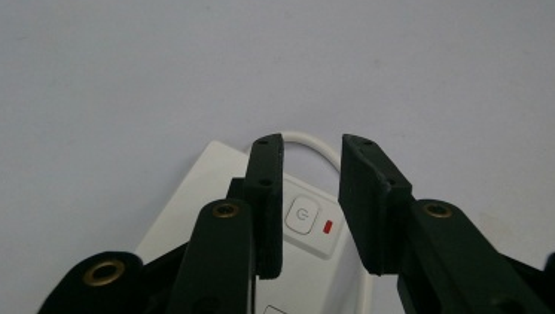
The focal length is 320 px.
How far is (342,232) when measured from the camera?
0.512 ft

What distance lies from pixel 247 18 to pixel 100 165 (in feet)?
0.504

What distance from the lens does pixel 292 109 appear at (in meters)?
0.218

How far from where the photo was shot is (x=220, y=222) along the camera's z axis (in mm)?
72

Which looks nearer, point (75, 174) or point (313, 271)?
point (313, 271)

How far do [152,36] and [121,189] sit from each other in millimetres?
119

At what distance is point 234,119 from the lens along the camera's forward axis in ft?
0.690

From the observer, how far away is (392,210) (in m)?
0.080

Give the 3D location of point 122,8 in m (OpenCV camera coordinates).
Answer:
(-0.116, -0.112, 0.248)

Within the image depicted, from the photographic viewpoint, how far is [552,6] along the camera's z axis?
0.325 m

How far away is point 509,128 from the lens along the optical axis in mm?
234

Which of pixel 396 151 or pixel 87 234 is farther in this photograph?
pixel 396 151

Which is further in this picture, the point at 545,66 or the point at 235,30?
the point at 545,66

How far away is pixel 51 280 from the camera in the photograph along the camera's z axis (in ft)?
0.518

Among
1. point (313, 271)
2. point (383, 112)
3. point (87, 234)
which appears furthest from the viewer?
point (383, 112)

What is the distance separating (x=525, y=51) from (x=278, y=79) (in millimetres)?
233

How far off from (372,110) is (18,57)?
0.238 m

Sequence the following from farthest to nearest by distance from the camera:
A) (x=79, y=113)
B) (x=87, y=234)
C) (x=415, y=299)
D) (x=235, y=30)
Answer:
(x=235, y=30) → (x=79, y=113) → (x=87, y=234) → (x=415, y=299)

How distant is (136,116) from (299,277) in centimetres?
13.9

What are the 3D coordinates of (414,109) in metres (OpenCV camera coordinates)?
(0.099, -0.035, 0.230)

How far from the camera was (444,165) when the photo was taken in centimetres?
21.0

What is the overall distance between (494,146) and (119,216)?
247 mm

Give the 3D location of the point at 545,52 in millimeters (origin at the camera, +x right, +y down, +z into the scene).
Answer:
(246, -96, 285)
